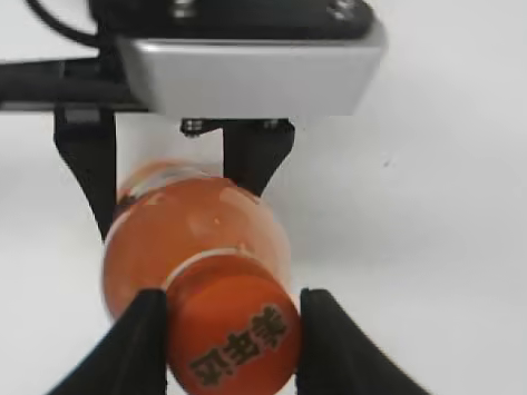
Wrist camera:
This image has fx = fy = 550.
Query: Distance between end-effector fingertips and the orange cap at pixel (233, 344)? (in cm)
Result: 1.1 centimetres.
